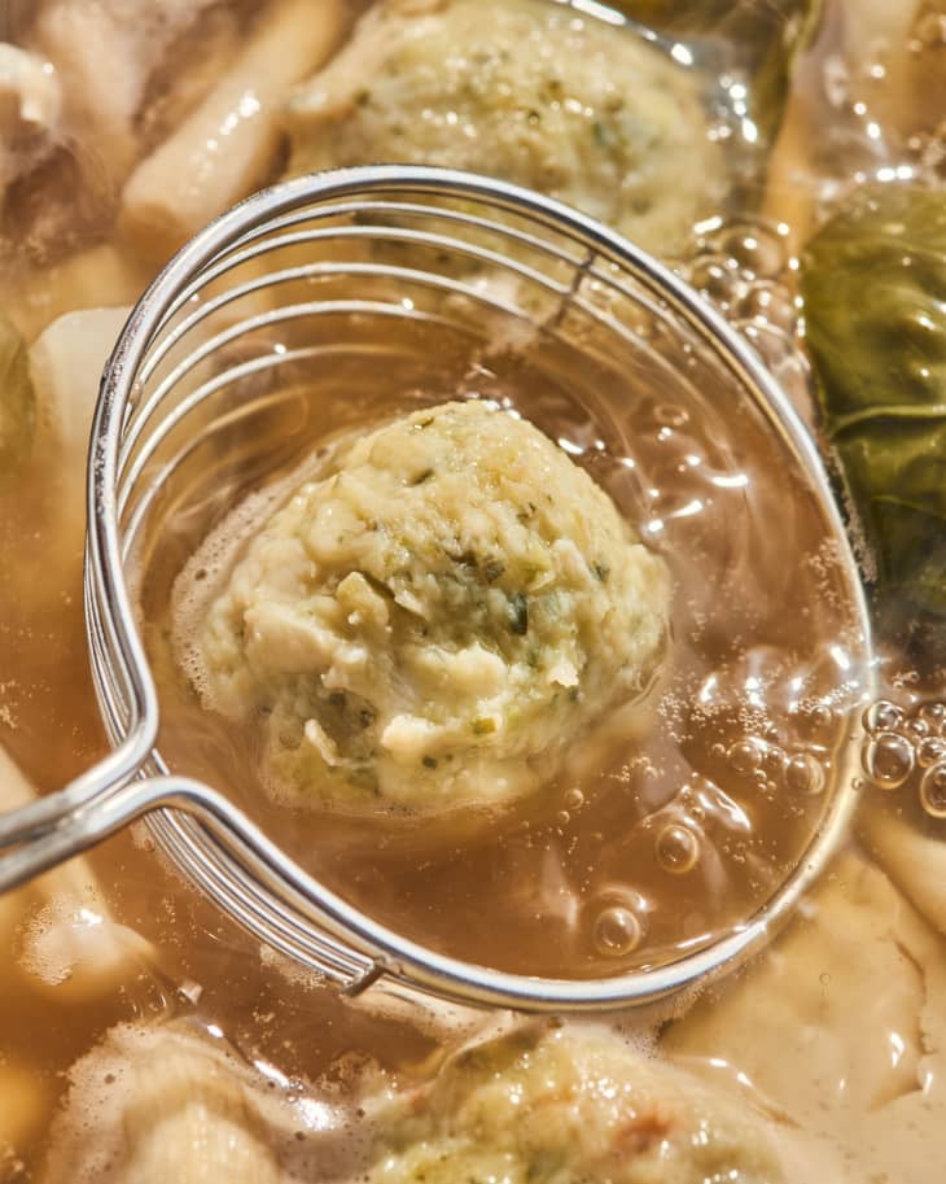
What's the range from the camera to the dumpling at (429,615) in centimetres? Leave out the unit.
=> 16.9
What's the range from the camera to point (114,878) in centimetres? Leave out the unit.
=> 18.2
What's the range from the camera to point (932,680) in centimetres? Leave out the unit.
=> 20.0
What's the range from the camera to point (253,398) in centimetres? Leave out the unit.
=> 20.3
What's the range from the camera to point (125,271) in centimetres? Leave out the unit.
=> 20.7
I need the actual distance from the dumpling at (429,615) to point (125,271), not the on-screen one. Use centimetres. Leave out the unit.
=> 6.4
